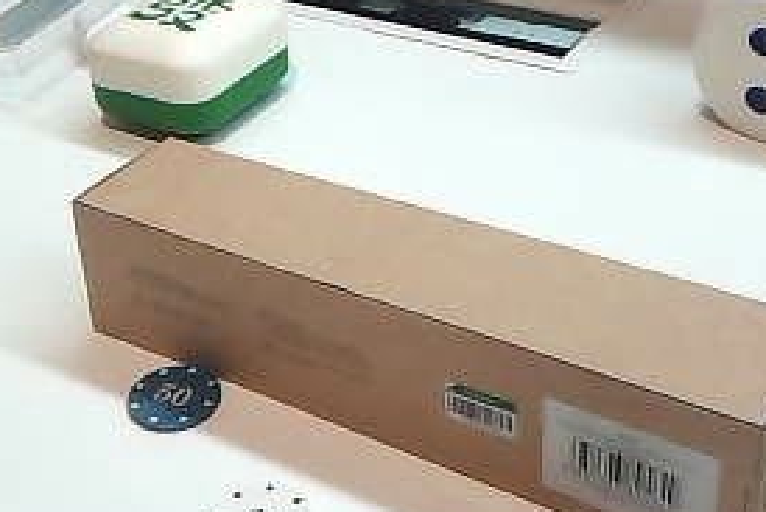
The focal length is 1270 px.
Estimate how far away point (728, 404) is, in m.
0.398
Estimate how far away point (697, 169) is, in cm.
64.0
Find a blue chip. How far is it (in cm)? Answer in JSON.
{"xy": [171, 398], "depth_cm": 52.0}
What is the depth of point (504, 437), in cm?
45.2
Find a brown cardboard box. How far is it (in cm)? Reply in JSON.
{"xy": [633, 398], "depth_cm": 41.2}
